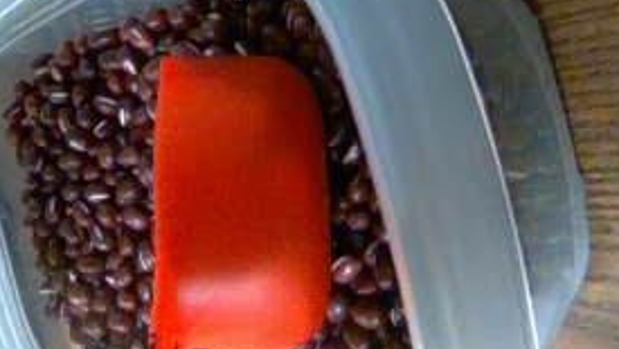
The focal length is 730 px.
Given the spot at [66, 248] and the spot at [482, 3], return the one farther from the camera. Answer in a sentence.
The spot at [66, 248] is the farther one.
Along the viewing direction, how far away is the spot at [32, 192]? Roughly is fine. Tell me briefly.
20 centimeters or so.
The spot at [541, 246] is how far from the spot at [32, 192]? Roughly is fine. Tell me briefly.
13 centimeters
